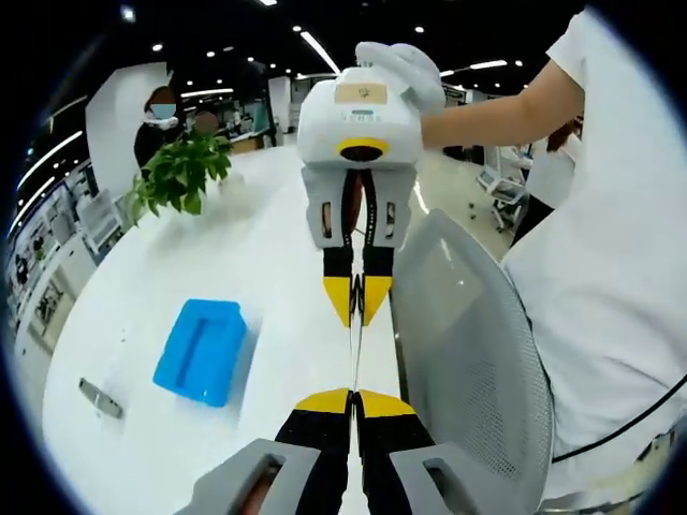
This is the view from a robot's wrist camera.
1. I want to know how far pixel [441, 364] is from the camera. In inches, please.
Along the camera's viewing axis, pixel [441, 364] is 12.1 in out.
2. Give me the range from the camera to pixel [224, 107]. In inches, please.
Pixel [224, 107] sits 136.4 in from the camera.
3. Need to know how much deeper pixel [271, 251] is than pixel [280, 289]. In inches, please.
With pixel [280, 289] set to zero depth, pixel [271, 251] sits at 3.2 in.
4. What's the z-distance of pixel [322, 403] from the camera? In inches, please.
Pixel [322, 403] is at a depth of 3.3 in.
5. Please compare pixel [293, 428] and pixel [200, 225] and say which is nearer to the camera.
Comparing pixel [293, 428] and pixel [200, 225], the smaller distance from the camera belongs to pixel [293, 428].
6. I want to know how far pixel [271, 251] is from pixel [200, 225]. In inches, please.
The distance from pixel [271, 251] to pixel [200, 225] is 13.9 in.
